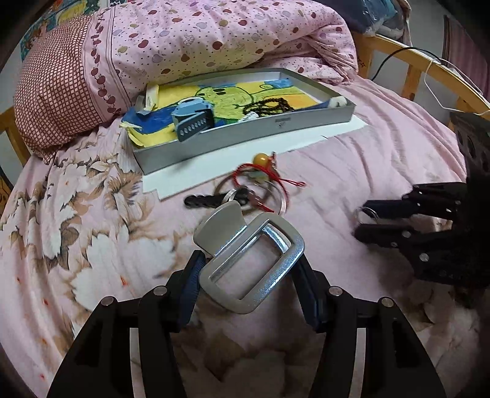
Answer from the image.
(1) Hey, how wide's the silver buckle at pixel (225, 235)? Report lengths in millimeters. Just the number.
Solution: 51
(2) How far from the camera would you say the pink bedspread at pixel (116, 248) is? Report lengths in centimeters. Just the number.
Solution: 13.4
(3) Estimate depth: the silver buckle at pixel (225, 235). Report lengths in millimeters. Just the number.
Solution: 107
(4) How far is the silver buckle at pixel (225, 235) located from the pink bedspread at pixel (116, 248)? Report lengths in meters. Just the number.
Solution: 0.108
